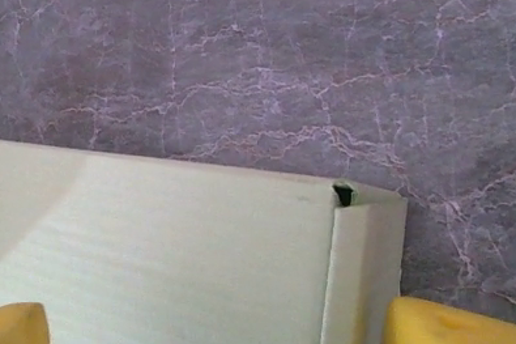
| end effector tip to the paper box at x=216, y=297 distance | 0.9 centimetres. |
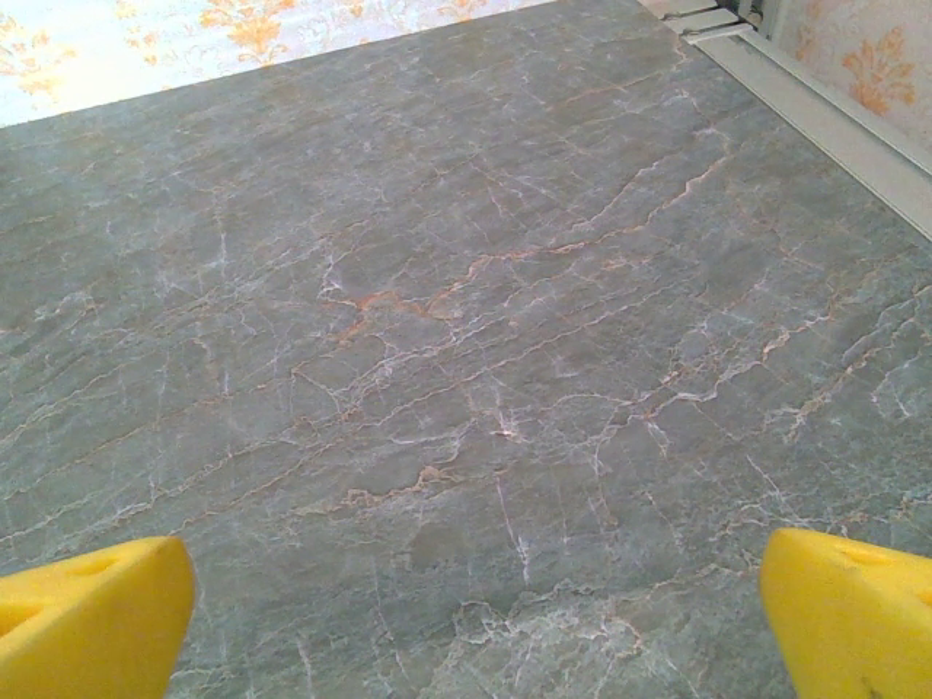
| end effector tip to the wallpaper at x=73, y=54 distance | 44.0 centimetres. |
